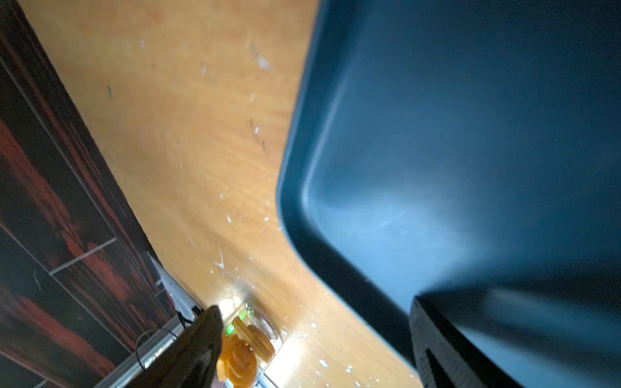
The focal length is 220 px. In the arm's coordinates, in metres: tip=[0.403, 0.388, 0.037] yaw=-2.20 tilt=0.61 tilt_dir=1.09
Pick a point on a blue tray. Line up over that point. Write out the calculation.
Blue tray: pixel (470, 134)
Going straight down, the gripper lands at: (343, 274)
Error right in the picture ≈ 0.032 m
Error up in the picture ≈ 0.075 m
Picture right, in the arm's axes = (cos(yaw), sin(yaw)) = (cos(-2.20), sin(-2.20)) = (-0.589, -0.808)
Picture up, in the arm's axes = (-sin(yaw), cos(yaw)) = (0.808, -0.589)
Move = error right × picture right + error up × picture up = 0.032 × (-0.589, -0.808) + 0.075 × (0.808, -0.589) = (0.042, -0.070) m
Target = tip + move = (0.403, 0.388) + (0.042, -0.070) = (0.445, 0.318) m
Length of the move = √(0.042² + (-0.070)²) = 0.082 m
Already lined up (within 0.02 m)? 0.082 ≥ 0.02, so no
